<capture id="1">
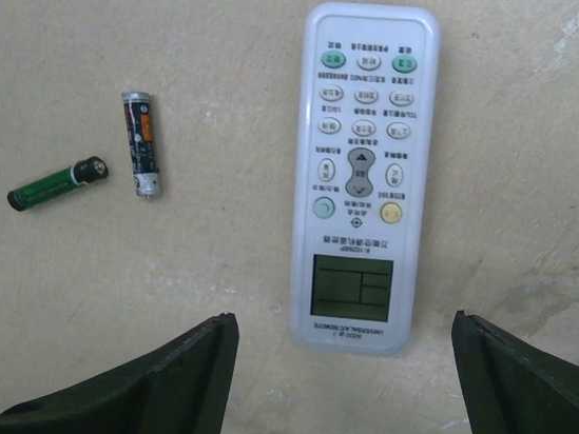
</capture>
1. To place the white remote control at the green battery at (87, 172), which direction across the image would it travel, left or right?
left
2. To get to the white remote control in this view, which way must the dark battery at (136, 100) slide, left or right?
right
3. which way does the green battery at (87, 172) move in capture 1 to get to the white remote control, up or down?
up
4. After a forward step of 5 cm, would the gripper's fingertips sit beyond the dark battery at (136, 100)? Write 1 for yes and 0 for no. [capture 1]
0
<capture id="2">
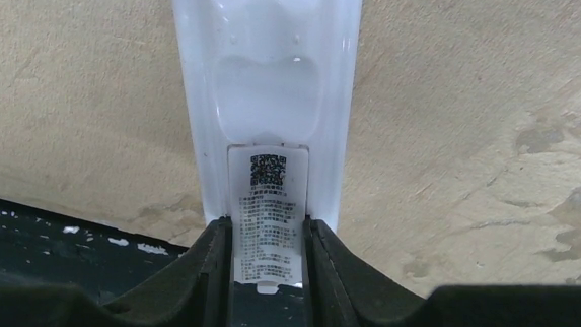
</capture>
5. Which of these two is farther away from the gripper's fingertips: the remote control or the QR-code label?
remote control
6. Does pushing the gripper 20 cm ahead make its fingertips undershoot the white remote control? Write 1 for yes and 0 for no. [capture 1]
0
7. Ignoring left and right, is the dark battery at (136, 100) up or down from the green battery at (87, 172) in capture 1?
up
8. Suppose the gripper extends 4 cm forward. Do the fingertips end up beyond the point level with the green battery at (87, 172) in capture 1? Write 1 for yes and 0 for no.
0
